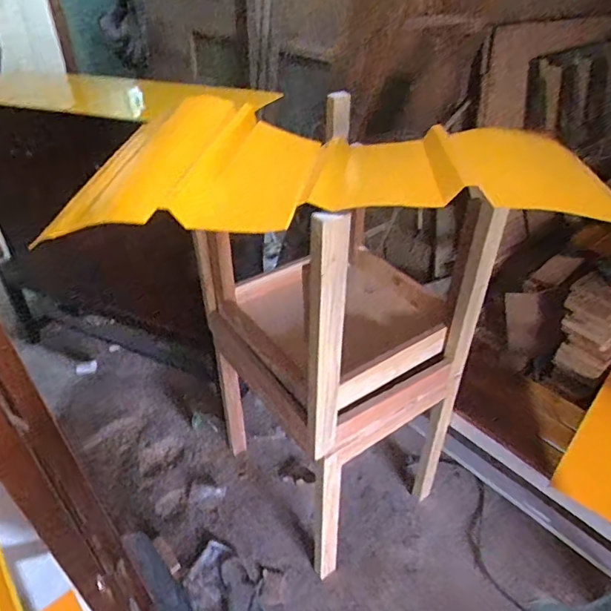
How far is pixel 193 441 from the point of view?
2.096m

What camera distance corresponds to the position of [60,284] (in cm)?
250.6

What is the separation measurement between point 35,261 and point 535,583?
2538mm

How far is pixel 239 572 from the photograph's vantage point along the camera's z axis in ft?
5.310

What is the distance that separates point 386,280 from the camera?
5.203 ft

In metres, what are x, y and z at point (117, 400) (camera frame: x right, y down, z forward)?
(-0.893, 0.453, 2.357)

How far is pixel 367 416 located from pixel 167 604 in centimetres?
64.2

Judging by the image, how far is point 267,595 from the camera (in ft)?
5.110

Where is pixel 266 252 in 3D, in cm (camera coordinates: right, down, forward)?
(-21.8, -29.7, 278.2)

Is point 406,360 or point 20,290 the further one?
point 20,290

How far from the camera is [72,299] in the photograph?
8.209 feet

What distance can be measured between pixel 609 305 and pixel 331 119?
0.965 meters

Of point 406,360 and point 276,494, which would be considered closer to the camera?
point 406,360

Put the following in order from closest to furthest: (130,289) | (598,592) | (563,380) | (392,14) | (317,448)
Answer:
1. (317,448)
2. (392,14)
3. (598,592)
4. (563,380)
5. (130,289)

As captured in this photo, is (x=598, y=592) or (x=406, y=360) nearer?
(x=406, y=360)

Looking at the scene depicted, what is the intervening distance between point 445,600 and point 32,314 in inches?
89.33

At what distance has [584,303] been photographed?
147.8 centimetres

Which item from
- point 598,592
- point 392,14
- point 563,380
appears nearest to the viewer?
point 392,14

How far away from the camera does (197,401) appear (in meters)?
2.215

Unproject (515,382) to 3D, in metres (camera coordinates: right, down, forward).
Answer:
(0.689, 0.252, 1.627)

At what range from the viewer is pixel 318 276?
0.864 m

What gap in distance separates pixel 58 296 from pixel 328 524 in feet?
6.167

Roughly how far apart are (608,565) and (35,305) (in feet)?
8.685
